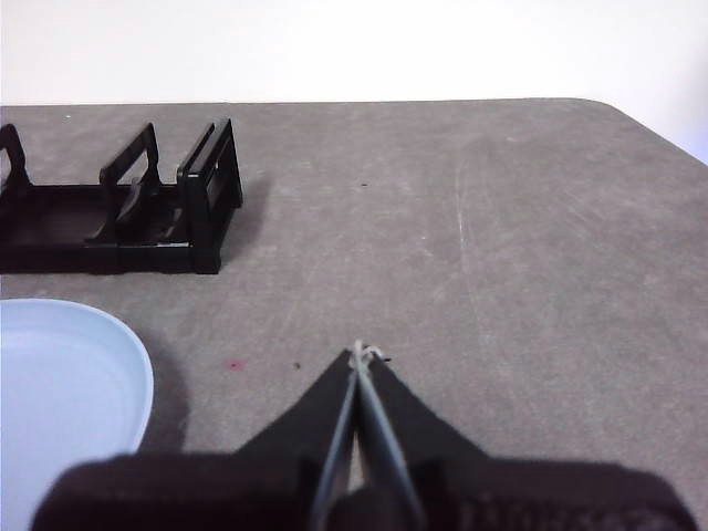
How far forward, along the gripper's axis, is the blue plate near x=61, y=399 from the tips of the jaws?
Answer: It's 107 mm.
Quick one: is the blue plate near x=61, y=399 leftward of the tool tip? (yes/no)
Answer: Yes.
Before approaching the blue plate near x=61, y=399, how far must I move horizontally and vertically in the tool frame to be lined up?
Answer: It's 160 mm to the left and 91 mm down.
